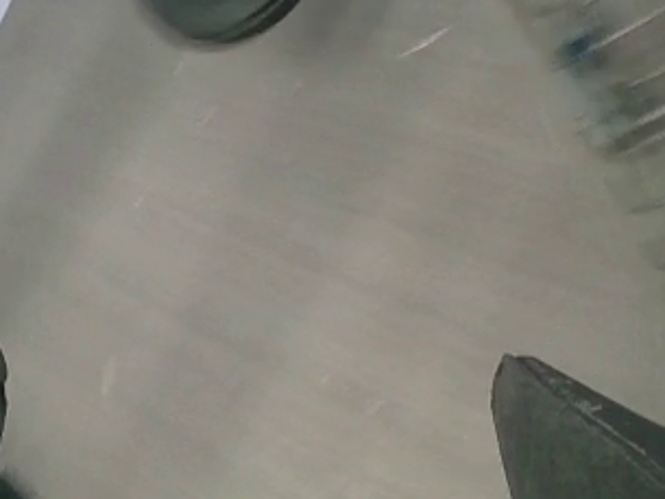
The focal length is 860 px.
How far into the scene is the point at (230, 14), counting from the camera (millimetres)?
I'd estimate 446mm.

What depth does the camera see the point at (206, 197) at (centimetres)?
Maybe 56.3cm.

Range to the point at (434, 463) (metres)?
It's roughly 0.433m from the lens.

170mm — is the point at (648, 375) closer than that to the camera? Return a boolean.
false

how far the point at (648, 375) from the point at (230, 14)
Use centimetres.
They're about 27.1cm apart.

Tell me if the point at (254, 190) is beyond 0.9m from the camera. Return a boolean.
false

